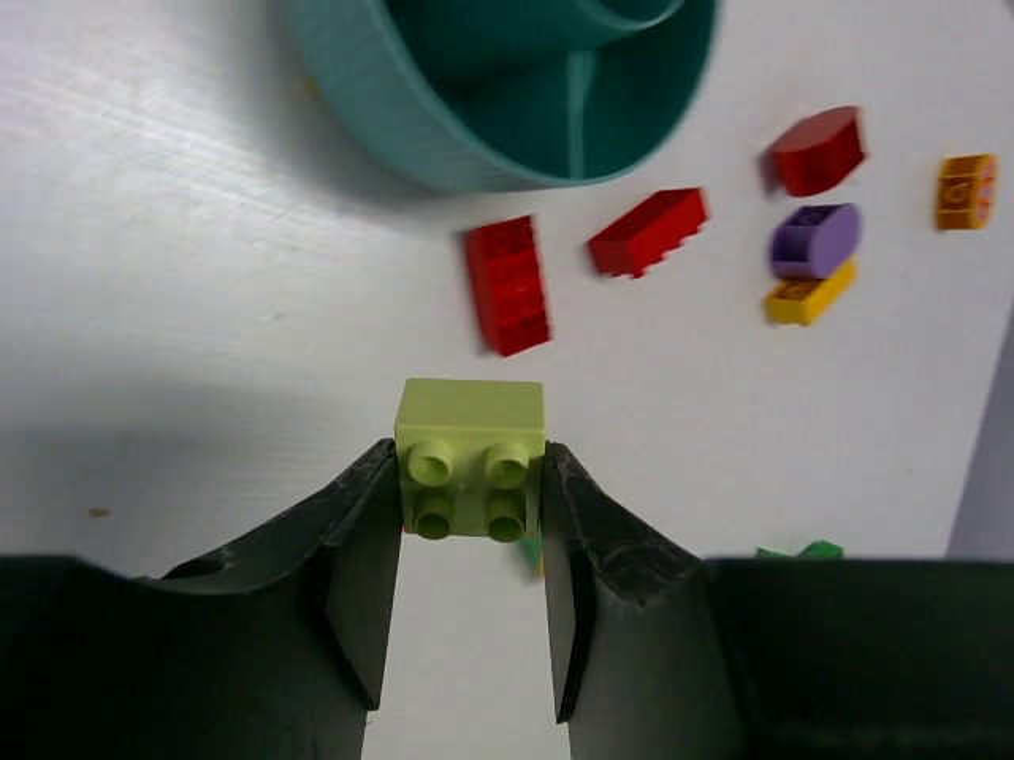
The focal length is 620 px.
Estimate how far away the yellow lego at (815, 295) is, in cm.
44.5
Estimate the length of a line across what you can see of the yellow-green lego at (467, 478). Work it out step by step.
Physical size ≈ 3.6 cm
Endpoints: (466, 534), (471, 381)
Size in the image = sqrt((471 - 466)^2 + (534 - 381)^2) = 153 px
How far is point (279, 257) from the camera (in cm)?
25.6
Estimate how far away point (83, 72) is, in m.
0.209
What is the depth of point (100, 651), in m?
0.040
